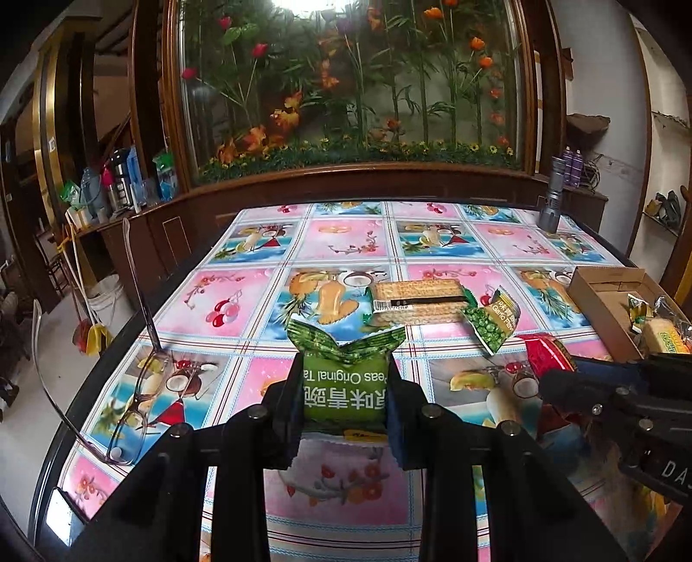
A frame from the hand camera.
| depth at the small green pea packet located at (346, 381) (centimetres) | 9.3 |
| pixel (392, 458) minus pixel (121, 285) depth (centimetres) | -105.2 |
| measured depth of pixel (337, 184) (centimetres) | 111.5 |
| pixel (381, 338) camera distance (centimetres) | 10.4 |
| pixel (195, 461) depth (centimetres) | 5.8 |
